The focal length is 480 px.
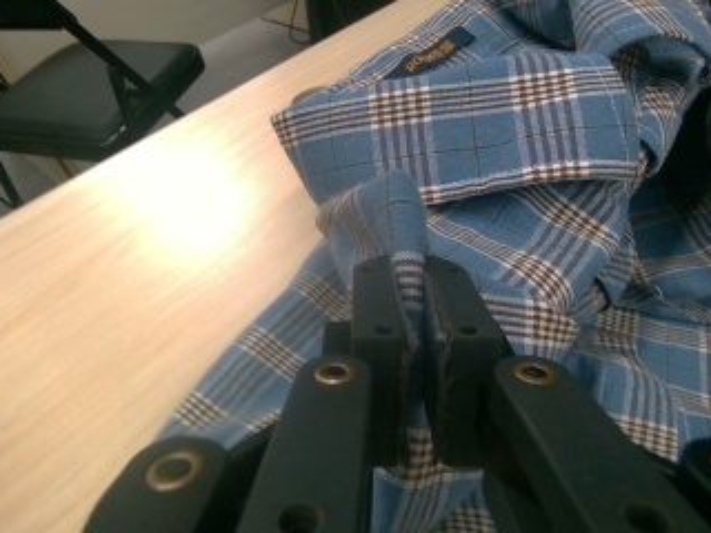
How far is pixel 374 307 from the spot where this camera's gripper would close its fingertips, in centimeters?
3.0

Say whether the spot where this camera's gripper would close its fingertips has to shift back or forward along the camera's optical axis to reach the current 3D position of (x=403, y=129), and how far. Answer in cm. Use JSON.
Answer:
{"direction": "forward", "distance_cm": 4.4}

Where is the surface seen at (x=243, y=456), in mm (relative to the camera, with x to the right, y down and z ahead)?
(-14, 25, 62)

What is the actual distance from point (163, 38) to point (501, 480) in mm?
1598

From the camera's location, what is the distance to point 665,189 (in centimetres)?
25.9

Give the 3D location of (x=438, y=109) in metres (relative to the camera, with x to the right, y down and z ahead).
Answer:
(0.027, -0.050, 0.154)

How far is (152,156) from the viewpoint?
0.381 m

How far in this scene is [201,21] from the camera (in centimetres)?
145.1

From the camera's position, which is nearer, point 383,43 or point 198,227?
point 198,227

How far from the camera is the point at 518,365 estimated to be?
0.071 meters

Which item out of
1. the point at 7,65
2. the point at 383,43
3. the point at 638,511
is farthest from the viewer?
the point at 7,65

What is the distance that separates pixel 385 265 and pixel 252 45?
2.089m

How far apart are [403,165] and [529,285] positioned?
0.062m

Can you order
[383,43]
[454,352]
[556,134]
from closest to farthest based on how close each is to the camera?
[454,352] < [556,134] < [383,43]

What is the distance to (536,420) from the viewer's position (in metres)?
0.059

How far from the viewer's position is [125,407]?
235 mm

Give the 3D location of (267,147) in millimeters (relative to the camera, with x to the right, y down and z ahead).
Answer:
(-68, -92, 372)

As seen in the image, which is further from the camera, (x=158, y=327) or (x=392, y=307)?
(x=158, y=327)

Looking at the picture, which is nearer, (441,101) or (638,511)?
(638,511)

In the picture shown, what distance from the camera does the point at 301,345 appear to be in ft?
0.651

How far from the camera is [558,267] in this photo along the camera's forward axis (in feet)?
0.425

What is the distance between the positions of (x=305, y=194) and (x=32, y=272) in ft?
0.598

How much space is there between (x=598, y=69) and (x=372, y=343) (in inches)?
4.81

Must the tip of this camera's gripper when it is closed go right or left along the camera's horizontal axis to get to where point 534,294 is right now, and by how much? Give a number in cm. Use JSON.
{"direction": "right", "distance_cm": 3.3}

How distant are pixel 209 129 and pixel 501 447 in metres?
0.384

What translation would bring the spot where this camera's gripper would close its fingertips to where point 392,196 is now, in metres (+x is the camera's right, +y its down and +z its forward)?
(-0.001, -0.024, 0.002)

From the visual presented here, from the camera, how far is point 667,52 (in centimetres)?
15.7
